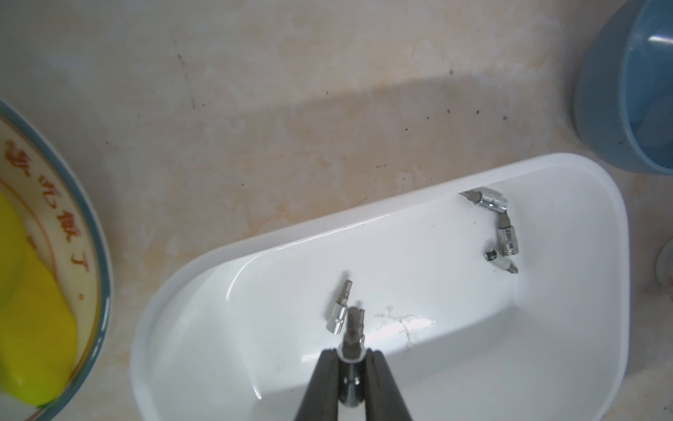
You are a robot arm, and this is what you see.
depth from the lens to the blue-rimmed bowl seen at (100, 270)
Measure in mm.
121 mm
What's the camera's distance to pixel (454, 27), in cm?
15.4 cm
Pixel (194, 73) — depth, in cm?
13.1 cm
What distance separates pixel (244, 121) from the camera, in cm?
13.9 cm
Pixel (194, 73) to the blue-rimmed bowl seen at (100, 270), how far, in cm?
11.0 cm
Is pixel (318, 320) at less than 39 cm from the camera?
yes
